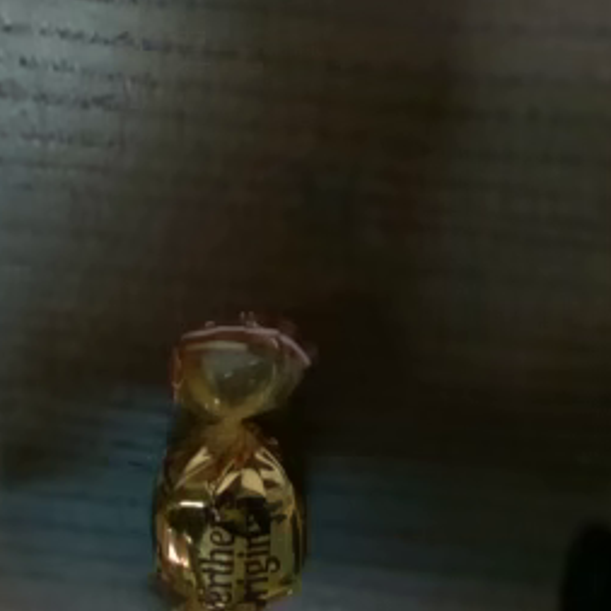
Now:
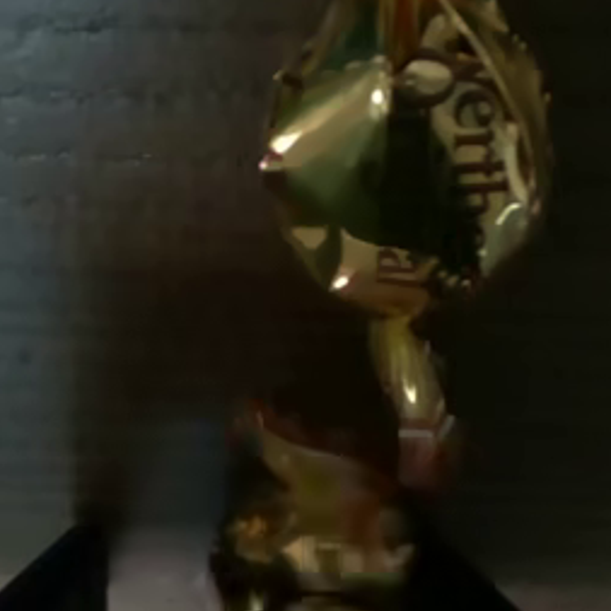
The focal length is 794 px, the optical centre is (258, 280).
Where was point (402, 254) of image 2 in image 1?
moved
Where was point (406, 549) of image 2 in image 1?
moved
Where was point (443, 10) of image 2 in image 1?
moved
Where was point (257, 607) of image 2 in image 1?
moved
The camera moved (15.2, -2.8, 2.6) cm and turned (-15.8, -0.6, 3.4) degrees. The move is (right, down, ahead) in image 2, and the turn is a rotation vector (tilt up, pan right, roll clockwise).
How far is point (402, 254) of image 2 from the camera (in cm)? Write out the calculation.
In image 1: it moved, so can't triangulate
Estimated depth ~ 5.8 cm
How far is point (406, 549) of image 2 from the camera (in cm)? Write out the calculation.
In image 1: it moved, so can't triangulate
Estimated depth ~ 7.7 cm
